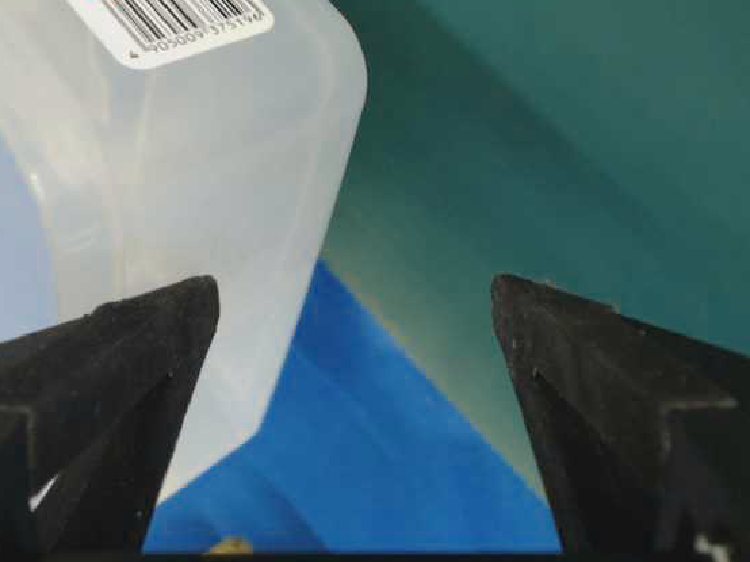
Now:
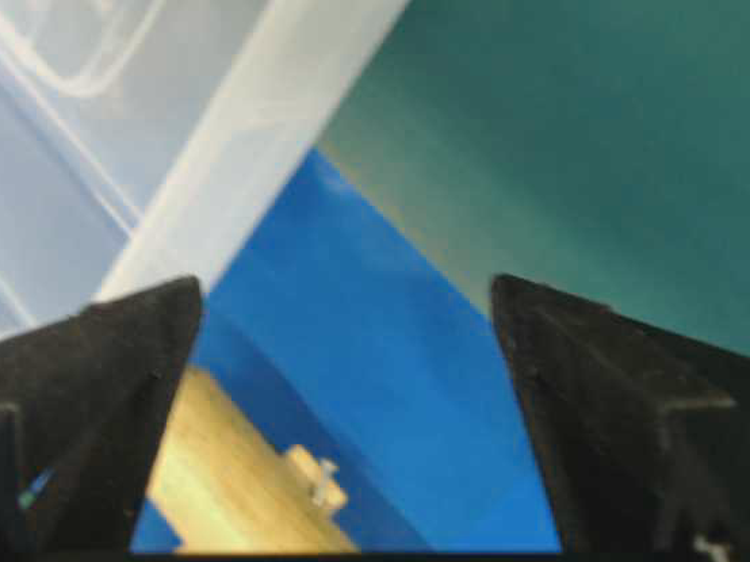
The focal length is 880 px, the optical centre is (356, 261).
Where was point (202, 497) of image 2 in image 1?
out of view
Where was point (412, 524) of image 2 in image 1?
out of view
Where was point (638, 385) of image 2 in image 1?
on the gripper
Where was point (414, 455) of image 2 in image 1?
out of view
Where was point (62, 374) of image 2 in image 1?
on the gripper
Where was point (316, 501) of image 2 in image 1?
out of view
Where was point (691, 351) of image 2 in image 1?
on the gripper
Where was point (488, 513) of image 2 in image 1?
out of view
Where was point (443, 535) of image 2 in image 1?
out of view
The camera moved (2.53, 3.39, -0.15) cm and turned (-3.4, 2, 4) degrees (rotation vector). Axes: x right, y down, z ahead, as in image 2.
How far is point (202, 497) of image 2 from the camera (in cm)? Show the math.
In image 1: out of view, so can't triangulate
Estimated depth ≈ 29.6 cm
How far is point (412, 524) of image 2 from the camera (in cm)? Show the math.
In image 1: out of view, so can't triangulate
Estimated depth ≈ 32.5 cm
